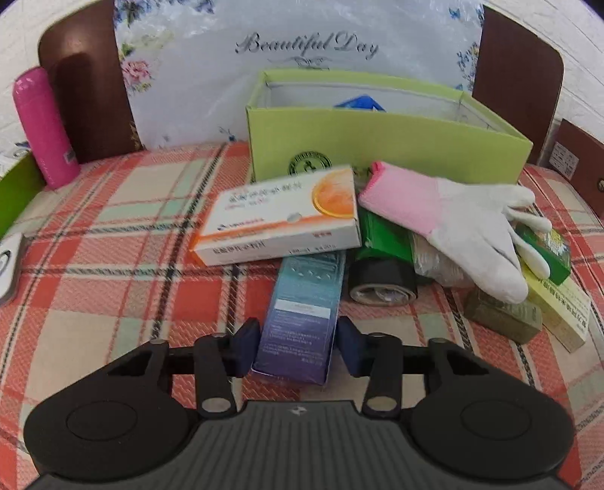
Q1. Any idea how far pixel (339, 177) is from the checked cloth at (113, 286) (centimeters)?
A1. 19.0 cm.

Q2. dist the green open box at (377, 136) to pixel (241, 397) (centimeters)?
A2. 20.7 cm.

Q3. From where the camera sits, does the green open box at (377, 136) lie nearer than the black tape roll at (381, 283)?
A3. No.

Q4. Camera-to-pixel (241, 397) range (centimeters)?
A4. 13.9 cm.

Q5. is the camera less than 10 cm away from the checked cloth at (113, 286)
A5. No.

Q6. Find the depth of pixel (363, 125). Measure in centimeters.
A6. 19.5 cm.

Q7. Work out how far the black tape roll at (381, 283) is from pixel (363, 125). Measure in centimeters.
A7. 12.1 cm.

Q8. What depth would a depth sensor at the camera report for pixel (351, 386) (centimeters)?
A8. 14.4 cm.

